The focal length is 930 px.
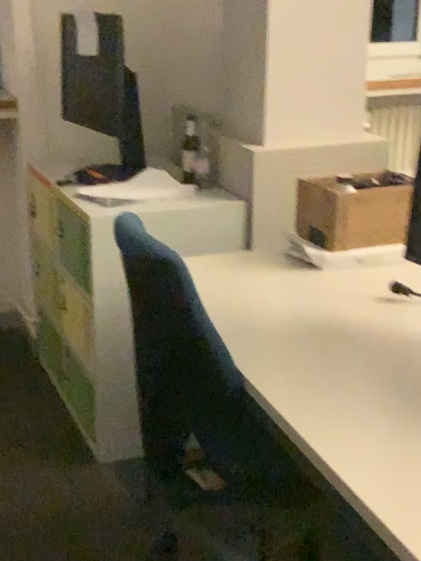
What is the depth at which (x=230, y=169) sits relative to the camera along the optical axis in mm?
3048

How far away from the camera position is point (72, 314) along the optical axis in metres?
3.05

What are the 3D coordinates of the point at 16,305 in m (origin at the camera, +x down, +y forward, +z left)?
(0.11, 4.06, 0.86)

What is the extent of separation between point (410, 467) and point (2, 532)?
4.78ft

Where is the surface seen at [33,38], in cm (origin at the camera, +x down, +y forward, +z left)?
(-93, 356, 68)

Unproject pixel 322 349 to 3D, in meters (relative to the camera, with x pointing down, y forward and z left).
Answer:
(0.14, 1.90, -0.23)

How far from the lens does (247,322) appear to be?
80.2 inches

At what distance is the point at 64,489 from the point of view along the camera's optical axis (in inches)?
109

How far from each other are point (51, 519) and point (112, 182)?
1.11 metres

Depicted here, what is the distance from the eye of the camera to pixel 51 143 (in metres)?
3.66

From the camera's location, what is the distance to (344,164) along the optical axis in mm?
2886

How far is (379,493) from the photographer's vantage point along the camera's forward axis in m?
1.38

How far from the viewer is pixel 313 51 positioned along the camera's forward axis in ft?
9.28

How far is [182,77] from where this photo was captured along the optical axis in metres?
3.58
